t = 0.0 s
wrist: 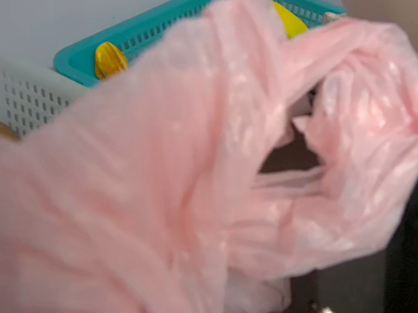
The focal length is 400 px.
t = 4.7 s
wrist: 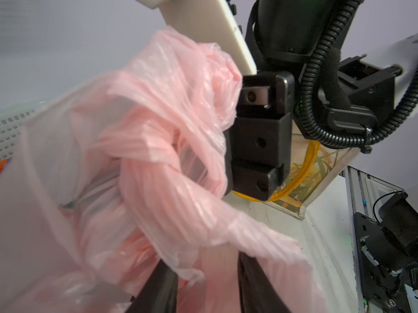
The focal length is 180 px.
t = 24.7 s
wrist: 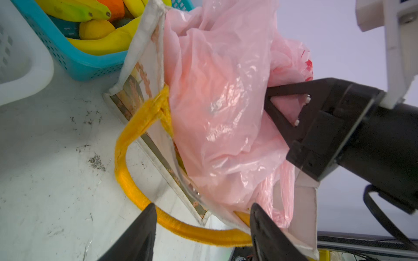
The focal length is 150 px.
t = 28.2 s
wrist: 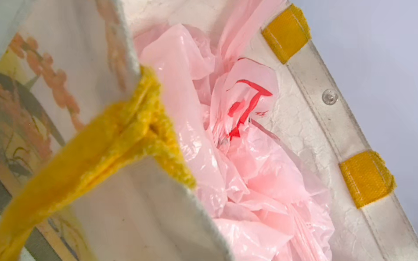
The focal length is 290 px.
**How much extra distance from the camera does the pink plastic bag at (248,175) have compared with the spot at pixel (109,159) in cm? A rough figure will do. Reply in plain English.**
Looks like 11 cm.

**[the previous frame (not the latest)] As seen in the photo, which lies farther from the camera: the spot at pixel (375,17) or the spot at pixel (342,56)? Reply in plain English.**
The spot at pixel (342,56), it's more distant.

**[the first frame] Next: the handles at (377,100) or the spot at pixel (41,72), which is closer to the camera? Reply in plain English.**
That's the handles at (377,100).

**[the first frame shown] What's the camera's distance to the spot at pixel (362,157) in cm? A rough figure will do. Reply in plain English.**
I'd estimate 6 cm.

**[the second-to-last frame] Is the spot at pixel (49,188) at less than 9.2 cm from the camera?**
no

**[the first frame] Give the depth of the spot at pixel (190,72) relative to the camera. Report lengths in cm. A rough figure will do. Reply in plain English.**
The camera is 6 cm from the spot at pixel (190,72).

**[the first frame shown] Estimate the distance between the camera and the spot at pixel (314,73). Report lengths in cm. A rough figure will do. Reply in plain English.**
That's 6 cm.

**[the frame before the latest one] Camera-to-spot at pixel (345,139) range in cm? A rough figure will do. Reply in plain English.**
Maybe 9 cm.

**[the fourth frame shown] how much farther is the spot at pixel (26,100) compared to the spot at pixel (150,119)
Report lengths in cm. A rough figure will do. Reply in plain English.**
6 cm farther.

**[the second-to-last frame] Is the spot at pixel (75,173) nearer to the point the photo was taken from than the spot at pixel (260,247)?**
no

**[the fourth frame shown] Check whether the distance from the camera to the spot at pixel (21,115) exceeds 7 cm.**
yes

